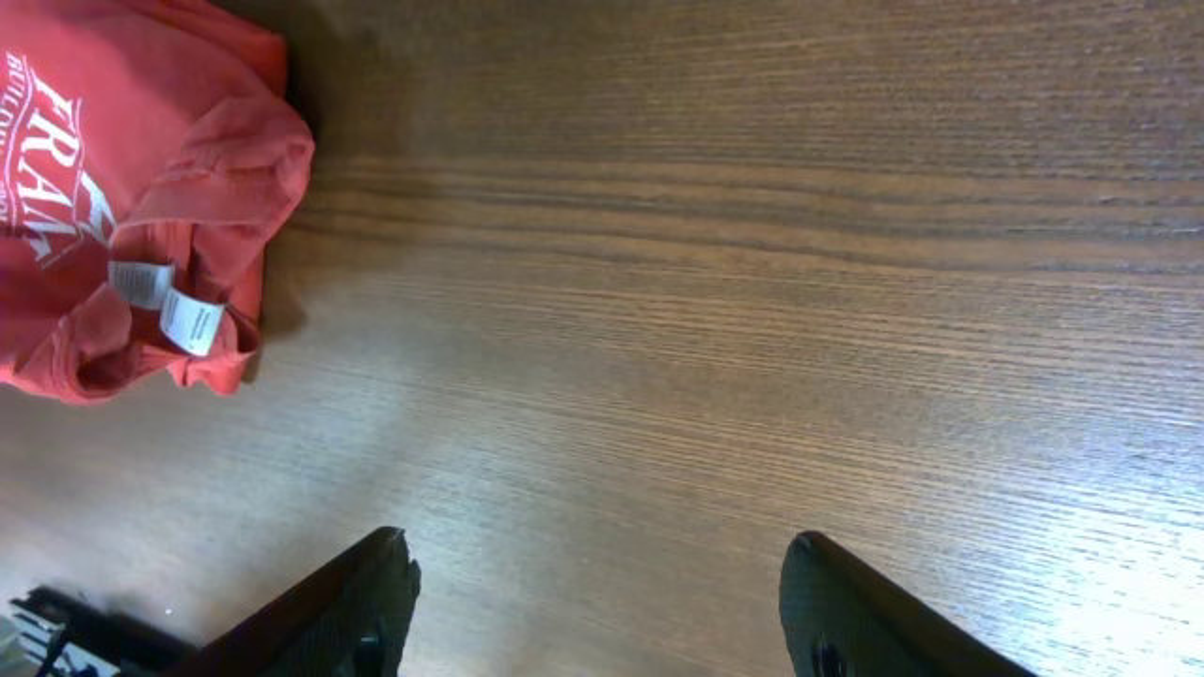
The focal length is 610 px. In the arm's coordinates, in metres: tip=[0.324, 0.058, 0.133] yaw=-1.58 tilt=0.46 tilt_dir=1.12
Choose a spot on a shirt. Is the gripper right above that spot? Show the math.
Shirt: at (113, 207)
Where the gripper would land: (758, 348)
Offset right in the image ≈ -0.291 m
Offset up in the image ≈ 0.046 m
Image right, in the arm's axes = (cos(yaw), sin(yaw)) = (cos(-1.58), sin(-1.58)) = (-0.009, -1.000)
Image up, in the arm's axes = (-sin(yaw), cos(yaw)) = (1.000, -0.009)
Move = offset right * image right + offset up * image up = -0.291 * (-0.009, -1.000) + 0.046 * (1.000, -0.009) = (0.049, 0.291) m
Goal = tip + move = (0.324, 0.058) + (0.049, 0.291) = (0.373, 0.349) m
Length of the move = sqrt(0.049^2 + 0.291^2) = 0.295 m
Lined up (within 0.02 m)? 0.295 >= 0.02, so no
